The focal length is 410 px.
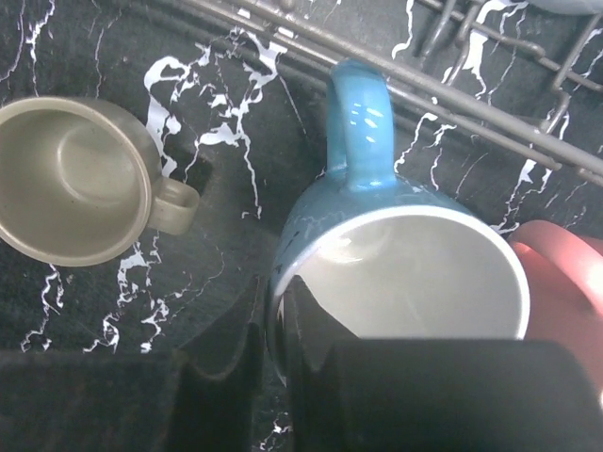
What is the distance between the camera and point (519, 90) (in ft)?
0.704

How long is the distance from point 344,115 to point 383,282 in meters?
0.089

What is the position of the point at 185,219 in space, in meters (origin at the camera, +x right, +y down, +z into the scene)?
(-0.050, -0.003, 0.172)

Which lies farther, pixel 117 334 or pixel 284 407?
pixel 284 407

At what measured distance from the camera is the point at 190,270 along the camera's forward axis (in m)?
0.227

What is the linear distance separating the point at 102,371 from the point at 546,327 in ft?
0.667

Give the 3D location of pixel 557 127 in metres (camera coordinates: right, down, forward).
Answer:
(0.137, -0.053, 0.225)

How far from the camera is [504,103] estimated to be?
0.709 ft

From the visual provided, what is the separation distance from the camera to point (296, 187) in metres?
0.218

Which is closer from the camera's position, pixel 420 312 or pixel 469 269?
pixel 469 269

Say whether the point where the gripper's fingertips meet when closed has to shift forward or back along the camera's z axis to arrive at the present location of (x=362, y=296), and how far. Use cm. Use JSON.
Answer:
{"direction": "forward", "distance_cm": 3.7}

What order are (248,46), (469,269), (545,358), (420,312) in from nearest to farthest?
(545,358) → (469,269) → (420,312) → (248,46)

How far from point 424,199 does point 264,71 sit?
0.372 ft

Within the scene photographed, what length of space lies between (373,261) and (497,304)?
0.204 feet

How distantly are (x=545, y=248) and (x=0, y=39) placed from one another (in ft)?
0.816

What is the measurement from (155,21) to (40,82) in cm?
6.1

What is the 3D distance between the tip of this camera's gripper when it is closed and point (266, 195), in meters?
0.077

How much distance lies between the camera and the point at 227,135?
0.204 metres

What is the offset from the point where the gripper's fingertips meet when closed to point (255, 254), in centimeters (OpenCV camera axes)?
(-1.1, -0.3, 8.0)

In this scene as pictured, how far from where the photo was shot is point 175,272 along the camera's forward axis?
22.6 centimetres

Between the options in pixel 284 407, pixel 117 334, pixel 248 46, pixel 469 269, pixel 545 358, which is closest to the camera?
pixel 545 358

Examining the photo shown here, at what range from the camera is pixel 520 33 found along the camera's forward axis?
8.07 inches

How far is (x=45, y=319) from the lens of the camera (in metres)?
0.226

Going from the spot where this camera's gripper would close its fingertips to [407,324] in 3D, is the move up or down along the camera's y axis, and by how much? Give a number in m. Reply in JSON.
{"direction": "down", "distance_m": 0.022}

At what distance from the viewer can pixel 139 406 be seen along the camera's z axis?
0.038 m

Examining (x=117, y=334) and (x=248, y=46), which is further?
(x=117, y=334)

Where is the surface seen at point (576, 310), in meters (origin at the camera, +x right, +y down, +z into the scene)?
(0.114, 0.035, 0.174)
